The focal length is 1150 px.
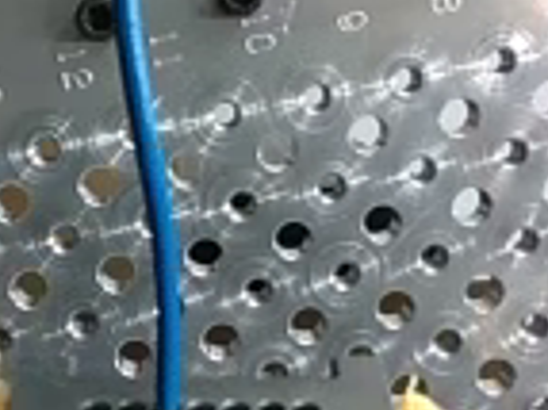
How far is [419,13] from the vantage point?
0.251 m

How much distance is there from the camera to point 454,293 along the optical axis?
262mm

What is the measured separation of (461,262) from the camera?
261mm

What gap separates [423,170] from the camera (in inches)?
10.20

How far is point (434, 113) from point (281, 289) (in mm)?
51

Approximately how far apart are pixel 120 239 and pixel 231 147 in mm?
32

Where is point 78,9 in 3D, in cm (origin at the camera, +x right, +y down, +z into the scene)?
(-4.1, -4.1, 24.2)

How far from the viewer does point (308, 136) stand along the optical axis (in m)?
0.253

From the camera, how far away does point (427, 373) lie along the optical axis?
26.5cm

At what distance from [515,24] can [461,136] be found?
0.026 metres

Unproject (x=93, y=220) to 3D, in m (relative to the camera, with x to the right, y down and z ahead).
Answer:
(-0.040, 0.003, 0.252)

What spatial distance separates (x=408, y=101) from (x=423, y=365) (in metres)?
0.060

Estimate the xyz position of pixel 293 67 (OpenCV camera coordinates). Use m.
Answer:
(0.004, -0.030, 0.251)

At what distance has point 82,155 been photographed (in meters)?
0.249

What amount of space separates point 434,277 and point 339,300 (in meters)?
0.022

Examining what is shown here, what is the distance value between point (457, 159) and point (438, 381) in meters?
0.051

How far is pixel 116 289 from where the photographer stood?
0.256 meters

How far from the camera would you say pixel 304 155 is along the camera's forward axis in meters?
0.254
